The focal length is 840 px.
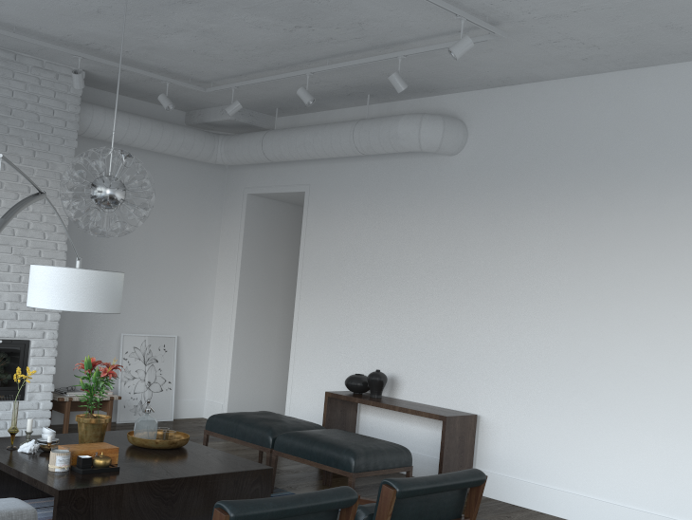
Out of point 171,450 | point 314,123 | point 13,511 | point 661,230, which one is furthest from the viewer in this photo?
point 314,123

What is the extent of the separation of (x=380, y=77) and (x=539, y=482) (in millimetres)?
3382

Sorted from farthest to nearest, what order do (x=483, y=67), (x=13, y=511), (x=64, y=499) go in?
1. (x=483, y=67)
2. (x=64, y=499)
3. (x=13, y=511)

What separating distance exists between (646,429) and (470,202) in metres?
2.29

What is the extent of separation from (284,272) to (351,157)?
2.01 meters

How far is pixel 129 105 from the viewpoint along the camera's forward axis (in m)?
8.51

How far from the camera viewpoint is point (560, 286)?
20.1 ft

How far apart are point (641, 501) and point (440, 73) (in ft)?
11.3

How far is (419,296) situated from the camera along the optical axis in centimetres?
712

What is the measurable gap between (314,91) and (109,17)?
2053 mm

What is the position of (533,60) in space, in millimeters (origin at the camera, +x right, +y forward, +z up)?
(1323, 5915, 1409)

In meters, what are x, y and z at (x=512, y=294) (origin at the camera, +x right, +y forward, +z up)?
(1.29, 6.43, -0.27)

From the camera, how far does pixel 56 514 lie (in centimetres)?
406

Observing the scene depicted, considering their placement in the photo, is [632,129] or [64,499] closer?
[64,499]

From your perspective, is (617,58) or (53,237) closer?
(617,58)

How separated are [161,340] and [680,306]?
210 inches

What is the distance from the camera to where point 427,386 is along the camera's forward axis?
6.96m

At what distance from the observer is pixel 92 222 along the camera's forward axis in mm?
5327

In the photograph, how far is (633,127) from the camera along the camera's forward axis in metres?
5.82

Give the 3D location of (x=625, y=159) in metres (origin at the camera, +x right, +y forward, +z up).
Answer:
(1.97, 5.84, 0.70)

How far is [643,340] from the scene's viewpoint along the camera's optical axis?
18.4ft

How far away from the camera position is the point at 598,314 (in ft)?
19.3

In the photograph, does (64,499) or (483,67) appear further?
(483,67)
